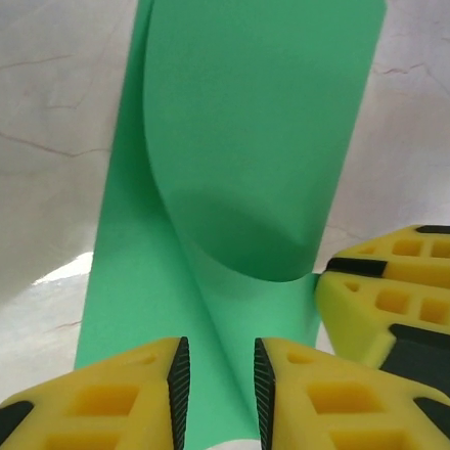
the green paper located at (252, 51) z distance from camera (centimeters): 12.3
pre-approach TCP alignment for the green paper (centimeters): right by 1.0; up by 6.1
